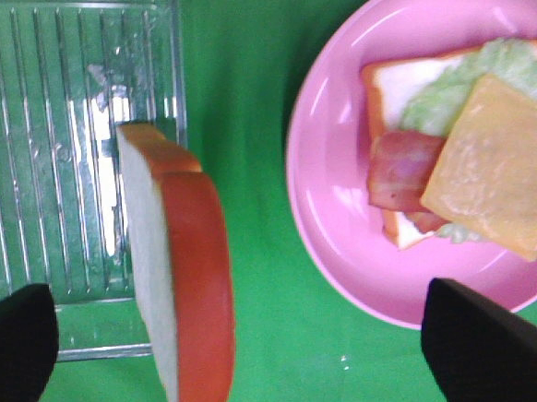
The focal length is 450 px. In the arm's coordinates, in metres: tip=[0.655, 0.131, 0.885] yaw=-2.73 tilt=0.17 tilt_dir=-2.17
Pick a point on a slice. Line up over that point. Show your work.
Slice: at (174, 216)
Spot straight below the gripper: (228, 276)
Offset right in the picture: about -0.016 m
Offset up in the picture: about 0.018 m
Picture right, in the arm's axes = (cos(yaw), sin(yaw)) = (cos(-2.73), sin(-2.73)) = (-0.916, -0.400)
Picture up, in the arm's axes = (-sin(yaw), cos(yaw)) = (0.400, -0.916)
Move = offset right * picture right + offset up * picture up = -0.016 * (-0.916, -0.400) + 0.018 * (0.400, -0.916) = (0.022, -0.010) m
Goal = tip + move = (0.655, 0.131) + (0.022, -0.010) = (0.677, 0.121) m
Length of the move = sqrt(0.022^2 + (-0.010)^2) = 0.024 m
Lined up to begin with (within 0.02 m)? 0.024 >= 0.02, so no
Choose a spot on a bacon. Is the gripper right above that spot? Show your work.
Bacon: at (404, 156)
Spot straight below the gripper: (228, 276)
Offset right in the picture: about 0.110 m
Offset up in the picture: about 0.016 m
Picture right, in the arm's axes = (cos(yaw), sin(yaw)) = (cos(-2.73), sin(-2.73)) = (-0.916, -0.400)
Picture up, in the arm's axes = (-sin(yaw), cos(yaw)) = (0.400, -0.916)
Move = offset right * picture right + offset up * picture up = 0.110 * (-0.916, -0.400) + 0.016 * (0.400, -0.916) = (-0.094, -0.059) m
Goal = tip + move = (0.655, 0.131) + (-0.094, -0.059) = (0.561, 0.072) m
Length of the move = sqrt((-0.094)^2 + (-0.059)^2) = 0.111 m
Lined up (within 0.02 m)? 0.111 >= 0.02, so no
